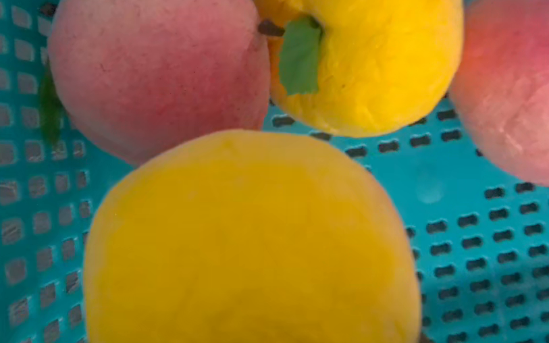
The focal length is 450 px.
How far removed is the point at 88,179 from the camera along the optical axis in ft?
0.59

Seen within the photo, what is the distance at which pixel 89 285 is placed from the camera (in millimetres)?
78

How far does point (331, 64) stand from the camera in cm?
14.1

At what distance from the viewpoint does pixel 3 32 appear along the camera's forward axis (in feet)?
0.45

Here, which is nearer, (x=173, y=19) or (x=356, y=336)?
(x=356, y=336)

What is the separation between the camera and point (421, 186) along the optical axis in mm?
209

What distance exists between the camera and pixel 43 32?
15.5cm

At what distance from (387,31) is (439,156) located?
92 millimetres

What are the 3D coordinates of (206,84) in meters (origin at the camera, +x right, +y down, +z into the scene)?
(-0.021, -0.025, 0.134)

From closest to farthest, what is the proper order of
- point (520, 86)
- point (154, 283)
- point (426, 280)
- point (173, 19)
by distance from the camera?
point (154, 283) < point (173, 19) < point (520, 86) < point (426, 280)

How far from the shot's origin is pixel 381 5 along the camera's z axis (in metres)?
0.13

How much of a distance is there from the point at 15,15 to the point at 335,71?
0.11 meters

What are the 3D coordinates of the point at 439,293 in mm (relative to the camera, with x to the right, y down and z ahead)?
(73, 49, 215)

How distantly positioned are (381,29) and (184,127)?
6.6 centimetres

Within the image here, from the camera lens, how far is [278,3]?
0.14 meters

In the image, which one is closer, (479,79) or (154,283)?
(154,283)

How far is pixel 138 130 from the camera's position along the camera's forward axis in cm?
13.3

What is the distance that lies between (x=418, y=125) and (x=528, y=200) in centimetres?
6.1

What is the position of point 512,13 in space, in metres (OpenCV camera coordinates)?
(0.079, -0.049, 0.146)

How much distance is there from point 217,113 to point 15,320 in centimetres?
8.4

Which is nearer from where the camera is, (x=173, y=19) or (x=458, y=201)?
(x=173, y=19)

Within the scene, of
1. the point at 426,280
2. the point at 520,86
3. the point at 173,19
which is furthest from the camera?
the point at 426,280

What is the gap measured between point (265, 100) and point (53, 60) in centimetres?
6.7
